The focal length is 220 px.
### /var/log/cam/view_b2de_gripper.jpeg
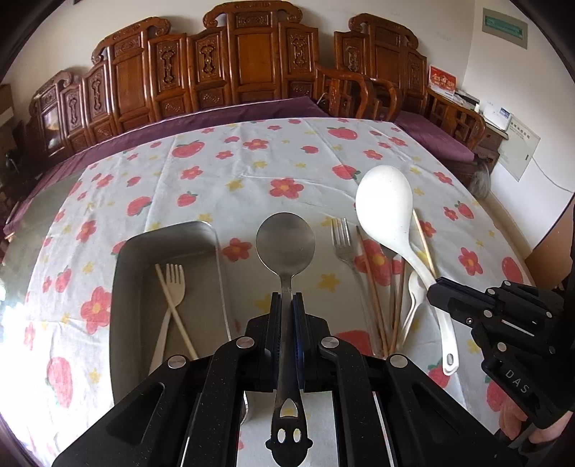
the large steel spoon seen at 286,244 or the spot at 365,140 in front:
large steel spoon seen at 286,244
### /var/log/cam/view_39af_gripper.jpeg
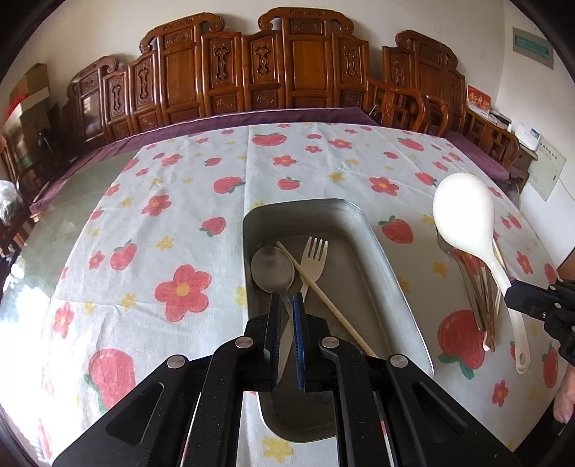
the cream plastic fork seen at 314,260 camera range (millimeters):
229
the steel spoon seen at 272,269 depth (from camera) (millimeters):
211
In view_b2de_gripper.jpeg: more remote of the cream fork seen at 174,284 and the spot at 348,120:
spot at 348,120
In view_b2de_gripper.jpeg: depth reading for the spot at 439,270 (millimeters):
257
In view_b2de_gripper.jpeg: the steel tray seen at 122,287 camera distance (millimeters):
188
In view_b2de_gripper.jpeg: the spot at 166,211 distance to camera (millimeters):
313
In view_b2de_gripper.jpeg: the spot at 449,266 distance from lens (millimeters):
262
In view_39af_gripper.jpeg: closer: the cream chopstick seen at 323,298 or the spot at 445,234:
spot at 445,234
